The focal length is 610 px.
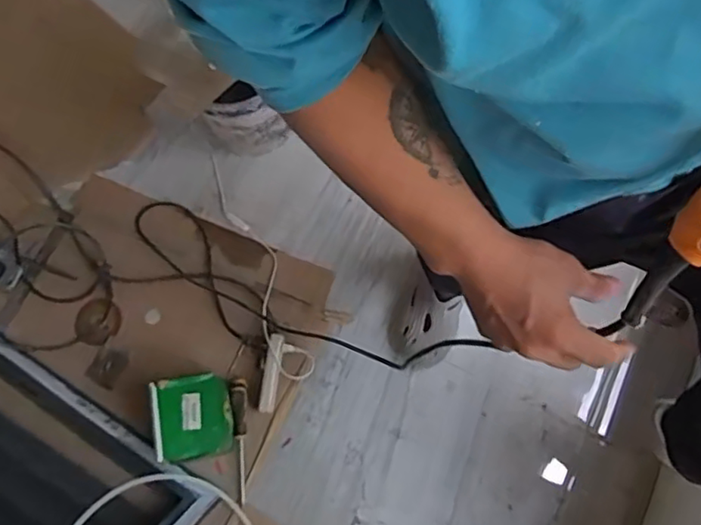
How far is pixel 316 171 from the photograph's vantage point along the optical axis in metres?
1.379

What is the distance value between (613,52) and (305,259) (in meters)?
1.076

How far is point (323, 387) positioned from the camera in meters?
1.237

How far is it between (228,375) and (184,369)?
91 mm

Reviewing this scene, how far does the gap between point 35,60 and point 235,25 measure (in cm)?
157.4

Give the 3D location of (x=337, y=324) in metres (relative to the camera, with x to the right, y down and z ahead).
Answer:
(-0.025, 0.124, 1.263)

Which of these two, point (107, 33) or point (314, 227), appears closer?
point (314, 227)

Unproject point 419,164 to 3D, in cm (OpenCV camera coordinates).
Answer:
(4.4, -6.3, 38.4)

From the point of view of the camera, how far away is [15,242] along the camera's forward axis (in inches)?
50.80

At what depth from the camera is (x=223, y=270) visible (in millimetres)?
1300

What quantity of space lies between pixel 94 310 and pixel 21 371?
18.3cm

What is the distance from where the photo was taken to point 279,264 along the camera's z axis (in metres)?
1.297

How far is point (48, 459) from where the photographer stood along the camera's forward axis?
4.171ft

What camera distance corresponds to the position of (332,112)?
36.7 cm

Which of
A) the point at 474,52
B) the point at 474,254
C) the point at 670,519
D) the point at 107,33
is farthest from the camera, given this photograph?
the point at 107,33

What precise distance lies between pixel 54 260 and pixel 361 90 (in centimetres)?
117.0

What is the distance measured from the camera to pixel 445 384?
1.228 metres

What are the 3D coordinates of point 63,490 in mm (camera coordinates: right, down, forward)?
(-561, 444, 1260)

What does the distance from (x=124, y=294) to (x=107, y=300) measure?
1.44 inches

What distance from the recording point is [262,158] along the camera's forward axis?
1.389 meters

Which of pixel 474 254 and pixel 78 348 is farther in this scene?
pixel 78 348

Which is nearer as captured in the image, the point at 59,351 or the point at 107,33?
the point at 59,351

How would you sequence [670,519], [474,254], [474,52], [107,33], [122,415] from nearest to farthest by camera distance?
[474,52] → [474,254] → [670,519] → [122,415] → [107,33]
